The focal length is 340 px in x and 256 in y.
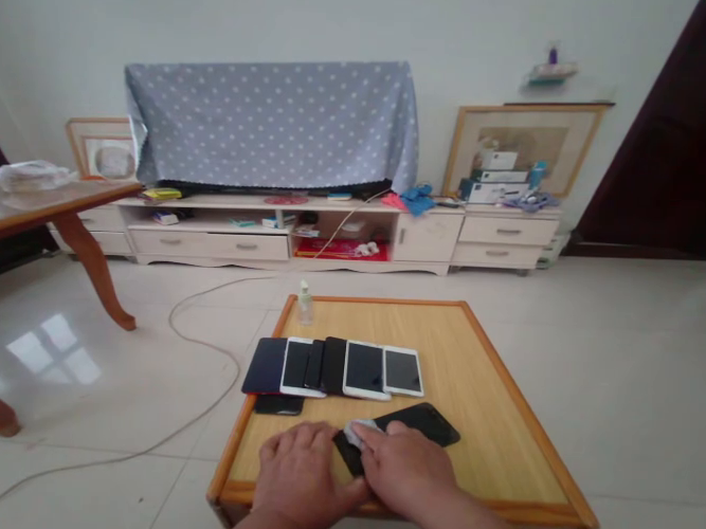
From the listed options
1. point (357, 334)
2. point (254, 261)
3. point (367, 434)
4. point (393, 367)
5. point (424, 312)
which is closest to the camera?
point (367, 434)

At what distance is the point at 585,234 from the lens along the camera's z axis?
7.160 feet

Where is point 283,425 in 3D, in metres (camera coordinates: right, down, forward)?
(-0.102, 0.311, 0.468)

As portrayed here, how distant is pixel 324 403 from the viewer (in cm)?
50.5

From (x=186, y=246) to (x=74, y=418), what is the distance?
1234mm

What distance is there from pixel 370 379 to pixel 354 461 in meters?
0.157

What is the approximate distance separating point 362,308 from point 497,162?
147.6cm

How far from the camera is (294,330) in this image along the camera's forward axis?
2.237ft

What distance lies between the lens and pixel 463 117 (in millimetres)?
1837

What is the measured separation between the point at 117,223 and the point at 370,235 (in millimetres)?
1489

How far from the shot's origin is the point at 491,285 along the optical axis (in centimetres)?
200.2

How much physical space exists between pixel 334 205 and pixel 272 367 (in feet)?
4.596

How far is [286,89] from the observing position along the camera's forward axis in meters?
1.561

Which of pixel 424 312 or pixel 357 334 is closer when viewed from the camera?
pixel 357 334

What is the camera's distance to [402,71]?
1519 millimetres

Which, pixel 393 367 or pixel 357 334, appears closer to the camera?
pixel 393 367

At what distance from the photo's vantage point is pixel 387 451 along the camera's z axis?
0.360m

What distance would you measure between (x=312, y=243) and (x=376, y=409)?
5.671 ft

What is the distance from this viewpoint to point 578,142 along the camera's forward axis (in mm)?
1888

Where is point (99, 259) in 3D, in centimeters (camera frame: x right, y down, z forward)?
(-91.2, -2.4, 114.8)

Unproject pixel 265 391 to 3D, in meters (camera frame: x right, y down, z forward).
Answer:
(-0.140, 0.266, 0.507)

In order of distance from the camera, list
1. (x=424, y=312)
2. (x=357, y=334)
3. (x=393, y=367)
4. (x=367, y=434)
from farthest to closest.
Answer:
(x=424, y=312) > (x=357, y=334) > (x=393, y=367) > (x=367, y=434)
